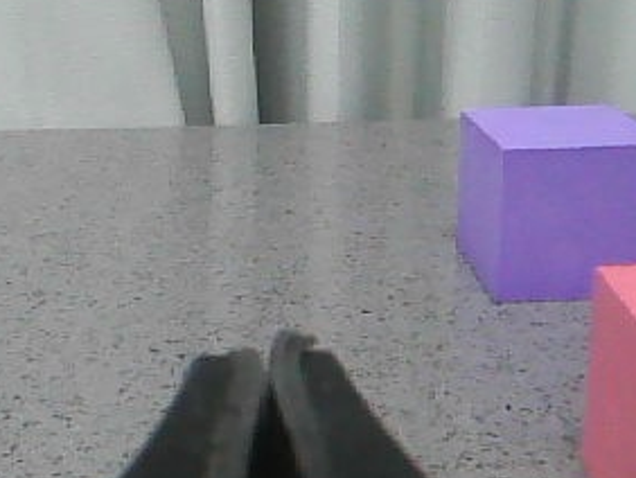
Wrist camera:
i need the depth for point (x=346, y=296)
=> 16.6 inches
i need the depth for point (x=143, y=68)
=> 25.4 inches
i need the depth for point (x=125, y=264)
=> 17.9 inches
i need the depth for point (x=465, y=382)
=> 14.1 inches
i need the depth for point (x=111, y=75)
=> 25.4 inches
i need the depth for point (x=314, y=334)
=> 15.2 inches
